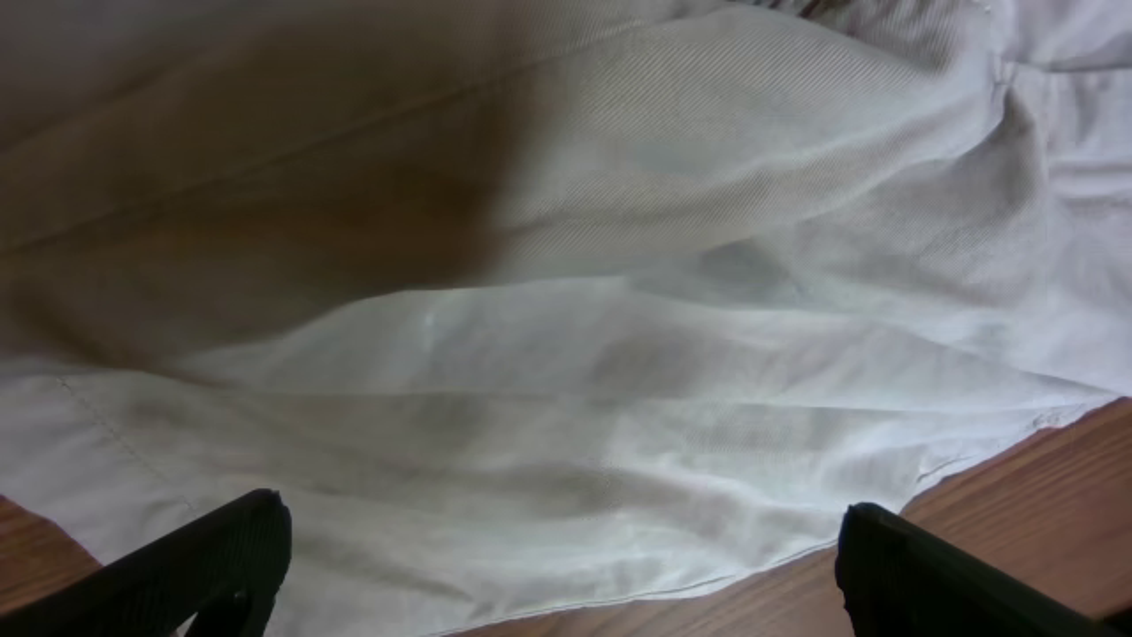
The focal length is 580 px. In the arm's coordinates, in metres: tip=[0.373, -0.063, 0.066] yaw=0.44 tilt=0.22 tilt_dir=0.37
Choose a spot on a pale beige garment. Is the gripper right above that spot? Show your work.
Pale beige garment: at (674, 167)
Where the gripper would land: (507, 316)
Offset right in the picture: about 0.044 m
Offset up in the picture: about 0.042 m
Picture right, in the arm's axes = (cos(yaw), sin(yaw)) = (cos(0.44), sin(0.44)) = (0.905, 0.426)
Picture up, in the arm's axes = (-sin(yaw), cos(yaw)) = (-0.426, 0.905)
Move = offset right * picture right + offset up * picture up = 0.044 * (0.905, 0.426) + 0.042 * (-0.426, 0.905) = (0.022, 0.057) m
Target = tip + move = (0.373, -0.063) + (0.022, 0.057) = (0.395, -0.006) m
Distance to move = sqrt(0.022^2 + 0.057^2) = 0.061 m
Lined up (within 0.02 m)? 0.061 >= 0.02, so no
